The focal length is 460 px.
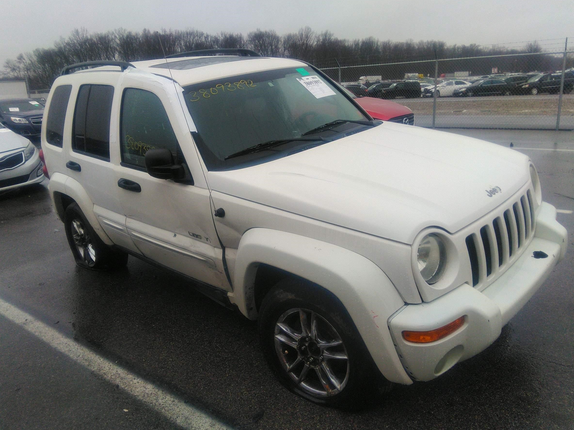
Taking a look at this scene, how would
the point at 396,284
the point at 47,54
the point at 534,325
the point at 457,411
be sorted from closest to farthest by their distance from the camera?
the point at 396,284, the point at 457,411, the point at 534,325, the point at 47,54

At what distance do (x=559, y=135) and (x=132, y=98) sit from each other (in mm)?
10785

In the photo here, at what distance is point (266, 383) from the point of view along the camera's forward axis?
2.90 metres

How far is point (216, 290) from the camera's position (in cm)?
312

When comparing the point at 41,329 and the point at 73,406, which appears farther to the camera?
the point at 41,329

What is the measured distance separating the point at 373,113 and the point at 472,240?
621 cm

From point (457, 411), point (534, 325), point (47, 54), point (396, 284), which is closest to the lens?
point (396, 284)

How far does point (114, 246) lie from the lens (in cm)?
419

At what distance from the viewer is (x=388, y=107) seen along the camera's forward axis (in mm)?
8688

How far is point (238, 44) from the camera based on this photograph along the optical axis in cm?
4190

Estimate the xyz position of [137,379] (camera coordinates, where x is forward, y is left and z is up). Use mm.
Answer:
(3035, 984, -1079)

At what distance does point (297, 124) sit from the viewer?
3368 millimetres

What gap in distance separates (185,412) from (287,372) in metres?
0.63

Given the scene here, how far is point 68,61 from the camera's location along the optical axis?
42.3 meters

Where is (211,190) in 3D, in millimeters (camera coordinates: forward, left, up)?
(2792, 452, 147)

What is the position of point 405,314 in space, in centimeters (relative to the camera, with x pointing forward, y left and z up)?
(210, -53, -45)

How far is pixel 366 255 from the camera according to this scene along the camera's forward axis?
2.17 metres

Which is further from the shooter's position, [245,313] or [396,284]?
[245,313]

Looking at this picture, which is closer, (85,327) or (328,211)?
(328,211)

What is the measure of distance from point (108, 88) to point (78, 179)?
91 centimetres

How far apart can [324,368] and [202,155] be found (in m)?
1.46

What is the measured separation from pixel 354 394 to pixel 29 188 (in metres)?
8.87

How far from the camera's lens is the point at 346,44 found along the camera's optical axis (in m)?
47.6
